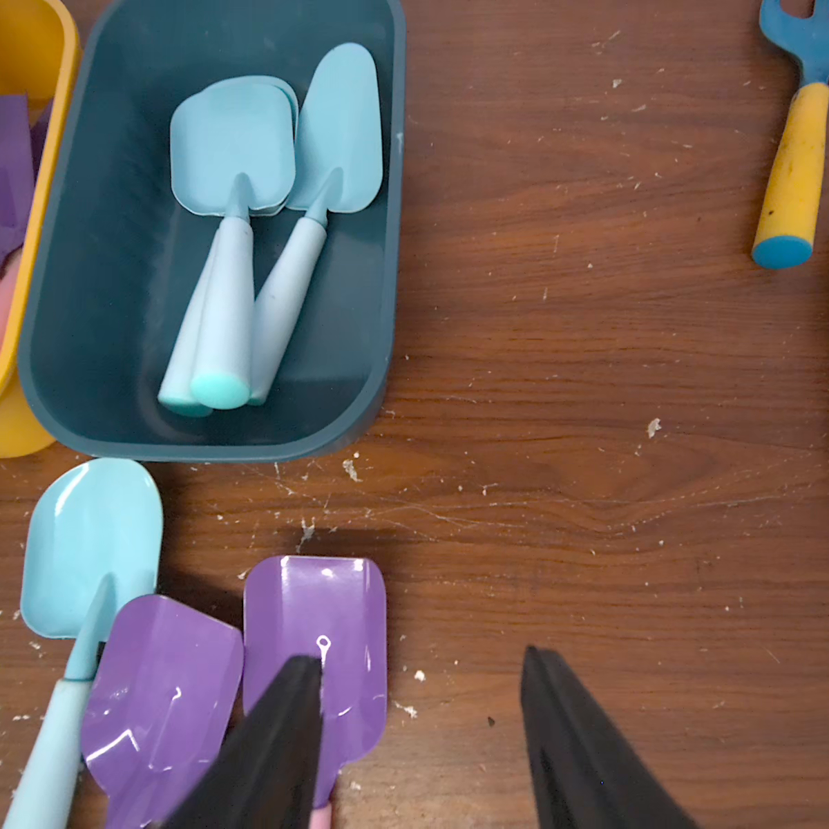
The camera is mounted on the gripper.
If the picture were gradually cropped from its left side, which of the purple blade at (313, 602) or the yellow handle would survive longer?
the yellow handle
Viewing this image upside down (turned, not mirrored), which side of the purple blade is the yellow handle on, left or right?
left
